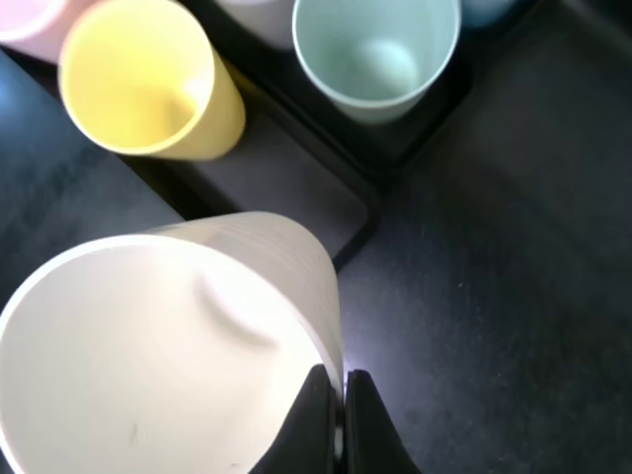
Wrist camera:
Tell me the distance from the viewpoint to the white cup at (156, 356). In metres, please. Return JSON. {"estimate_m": 0.125}
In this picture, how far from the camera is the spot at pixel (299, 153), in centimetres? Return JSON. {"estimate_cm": 28.3}
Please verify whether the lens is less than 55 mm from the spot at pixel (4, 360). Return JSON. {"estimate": false}
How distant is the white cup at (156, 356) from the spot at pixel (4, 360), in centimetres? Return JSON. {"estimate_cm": 4.0}
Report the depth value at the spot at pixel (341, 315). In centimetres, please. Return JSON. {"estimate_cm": 28.2}
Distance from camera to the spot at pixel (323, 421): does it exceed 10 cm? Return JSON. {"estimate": false}
